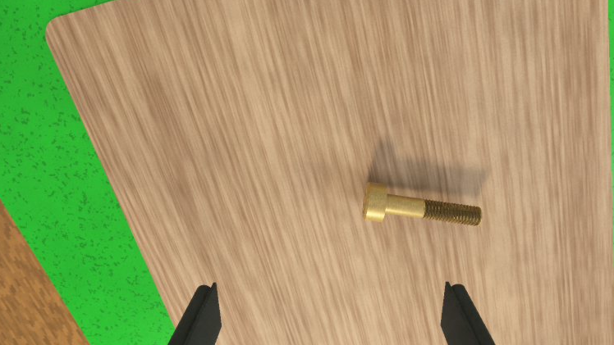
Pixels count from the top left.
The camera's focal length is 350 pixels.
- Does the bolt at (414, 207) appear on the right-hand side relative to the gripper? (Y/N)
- Y.
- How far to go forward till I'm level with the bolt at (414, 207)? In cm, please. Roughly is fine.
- 6 cm.
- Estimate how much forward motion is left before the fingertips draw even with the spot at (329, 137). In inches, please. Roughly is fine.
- 3 in.
